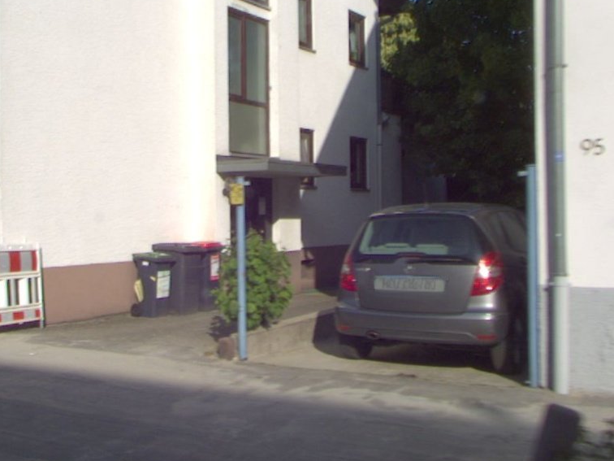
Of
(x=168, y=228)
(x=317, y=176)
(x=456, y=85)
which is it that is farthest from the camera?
(x=456, y=85)

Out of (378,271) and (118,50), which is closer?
(378,271)

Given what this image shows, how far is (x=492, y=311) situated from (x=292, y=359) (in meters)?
2.13

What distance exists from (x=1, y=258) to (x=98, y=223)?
2.00 meters

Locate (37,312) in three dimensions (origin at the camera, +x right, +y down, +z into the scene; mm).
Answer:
(-3497, 1031, 10000)

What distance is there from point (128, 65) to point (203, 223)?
2.81m

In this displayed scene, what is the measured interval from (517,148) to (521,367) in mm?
10454

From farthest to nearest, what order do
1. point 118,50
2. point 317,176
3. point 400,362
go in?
point 317,176
point 118,50
point 400,362

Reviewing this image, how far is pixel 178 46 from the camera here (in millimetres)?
12871

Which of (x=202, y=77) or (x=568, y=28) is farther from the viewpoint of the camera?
(x=202, y=77)

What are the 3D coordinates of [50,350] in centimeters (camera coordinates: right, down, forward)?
(-280, 127, 844)

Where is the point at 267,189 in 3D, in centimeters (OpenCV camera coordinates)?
(-75, -74, 1483)

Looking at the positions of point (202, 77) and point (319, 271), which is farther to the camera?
point (319, 271)

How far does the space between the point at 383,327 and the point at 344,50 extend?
11272 millimetres

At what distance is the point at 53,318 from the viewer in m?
10.5

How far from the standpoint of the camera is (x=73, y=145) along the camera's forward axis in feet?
35.5

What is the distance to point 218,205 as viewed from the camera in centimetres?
1302

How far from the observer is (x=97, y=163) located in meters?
11.3

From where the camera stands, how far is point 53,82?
1048cm

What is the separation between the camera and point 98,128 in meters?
11.2

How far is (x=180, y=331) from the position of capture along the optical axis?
9.98 meters

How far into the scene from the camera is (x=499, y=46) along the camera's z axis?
700 inches

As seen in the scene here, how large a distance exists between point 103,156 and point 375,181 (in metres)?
9.38
